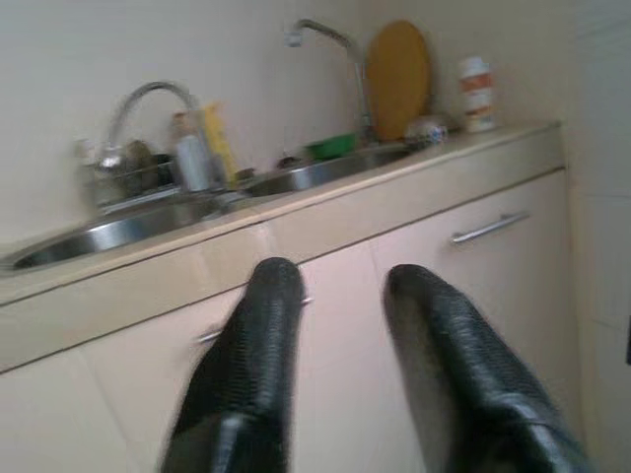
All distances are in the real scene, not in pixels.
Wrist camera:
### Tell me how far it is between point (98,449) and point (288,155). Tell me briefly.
It's about 76.5 cm.

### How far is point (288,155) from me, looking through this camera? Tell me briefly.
Close to 105.6 cm.

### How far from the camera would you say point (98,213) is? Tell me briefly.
The depth is 87.9 cm.

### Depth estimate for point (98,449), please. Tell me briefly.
It's 49.0 cm away.

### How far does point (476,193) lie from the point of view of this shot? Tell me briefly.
Somewhere near 63.5 cm.

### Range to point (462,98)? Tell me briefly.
Approximately 77.1 cm.

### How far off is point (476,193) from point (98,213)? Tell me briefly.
That's roughly 77.7 cm.

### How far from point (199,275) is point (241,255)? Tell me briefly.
About 5.6 cm apart.

